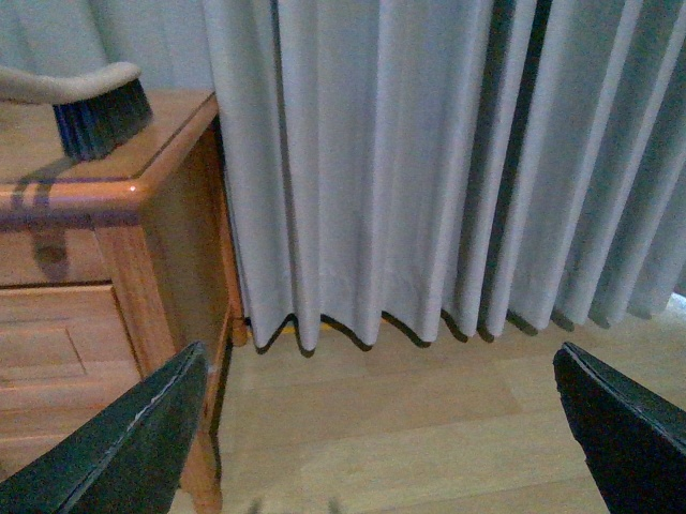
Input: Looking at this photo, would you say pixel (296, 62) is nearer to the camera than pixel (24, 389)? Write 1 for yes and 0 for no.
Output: 0
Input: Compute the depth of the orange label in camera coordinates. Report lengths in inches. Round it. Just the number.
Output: No orange label in view.
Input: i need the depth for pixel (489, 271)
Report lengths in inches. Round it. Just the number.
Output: 36
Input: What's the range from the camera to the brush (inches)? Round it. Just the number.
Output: 16
